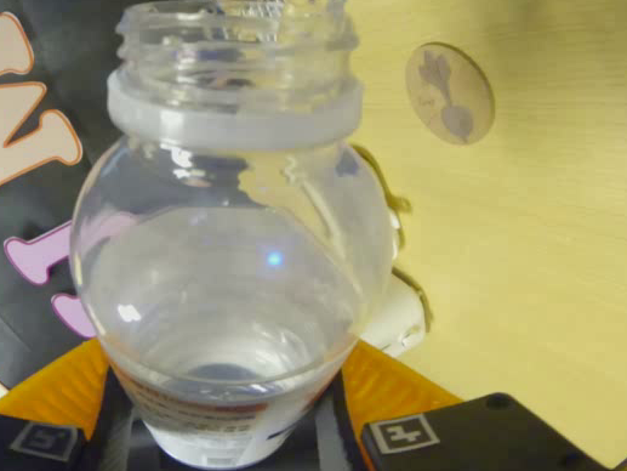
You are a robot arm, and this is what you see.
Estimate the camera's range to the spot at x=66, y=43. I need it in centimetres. Around 52.9 centimetres.
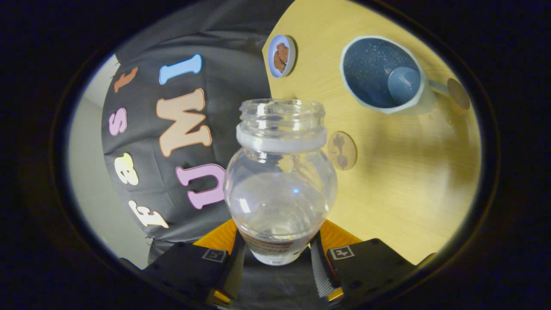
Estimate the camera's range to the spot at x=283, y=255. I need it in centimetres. Around 9.1 centimetres.
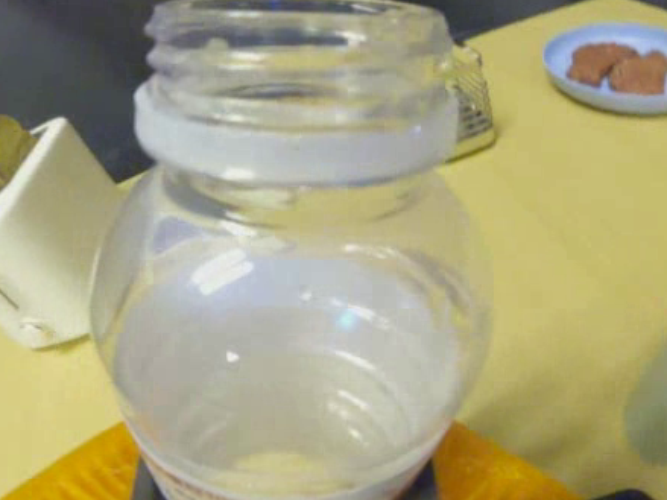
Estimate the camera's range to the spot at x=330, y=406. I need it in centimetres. Around 7.1 centimetres.
